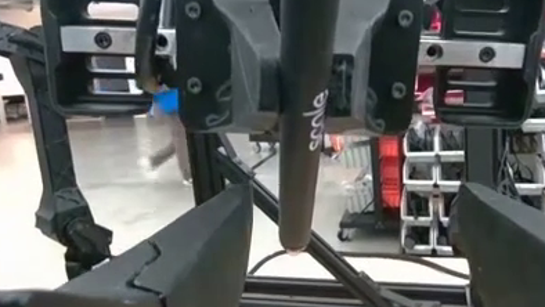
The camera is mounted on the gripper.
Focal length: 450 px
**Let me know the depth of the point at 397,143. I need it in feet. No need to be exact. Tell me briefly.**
About 8 ft from the camera.

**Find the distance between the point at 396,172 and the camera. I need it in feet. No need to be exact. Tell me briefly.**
8 ft.

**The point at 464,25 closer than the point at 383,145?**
Yes

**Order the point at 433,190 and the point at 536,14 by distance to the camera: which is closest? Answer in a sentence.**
The closer one is the point at 536,14.

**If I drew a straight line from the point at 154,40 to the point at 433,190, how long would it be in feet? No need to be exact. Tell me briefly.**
Just about 7 ft.

